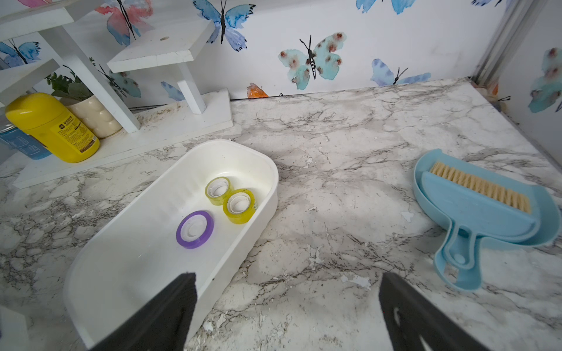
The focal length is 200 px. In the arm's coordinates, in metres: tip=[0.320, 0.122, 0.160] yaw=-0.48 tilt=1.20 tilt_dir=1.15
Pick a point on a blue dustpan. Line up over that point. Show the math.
Blue dustpan: at (467, 279)
Going straight down, the gripper lands at: (303, 328)
Offset right in the picture ≈ 0.157 m
Offset up in the picture ≈ 0.030 m
Picture right, in the arm's axes = (cos(yaw), sin(yaw)) = (cos(-0.48), sin(-0.48)) = (0.887, -0.462)
Picture up, in the arm's axes = (-sin(yaw), cos(yaw)) = (0.462, 0.887)
Move = offset right × picture right + offset up × picture up = 0.157 × (0.887, -0.462) + 0.030 × (0.462, 0.887) = (0.153, -0.046) m
Goal = tip + move = (0.320, 0.122) + (0.153, -0.046) = (0.473, 0.076) m
Length of the move = √(0.153² + (-0.046)²) = 0.160 m
Already lined up (within 0.02 m)? 0.160 ≥ 0.02, so no
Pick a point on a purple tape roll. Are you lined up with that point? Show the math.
Purple tape roll: at (190, 221)
Going straight down, the gripper lands at: (303, 328)
Offset right in the picture ≈ -0.160 m
Offset up in the picture ≈ 0.119 m
Picture right, in the arm's axes = (cos(yaw), sin(yaw)) = (cos(-0.48), sin(-0.48)) = (0.887, -0.462)
Picture up, in the arm's axes = (-sin(yaw), cos(yaw)) = (0.462, 0.887)
Move = offset right × picture right + offset up × picture up = -0.160 × (0.887, -0.462) + 0.119 × (0.462, 0.887) = (-0.087, 0.179) m
Goal = tip + move = (0.320, 0.122) + (-0.087, 0.179) = (0.233, 0.301) m
Length of the move = √((-0.087)² + 0.179²) = 0.199 m
Lined up (within 0.02 m)? 0.199 ≥ 0.02, so no
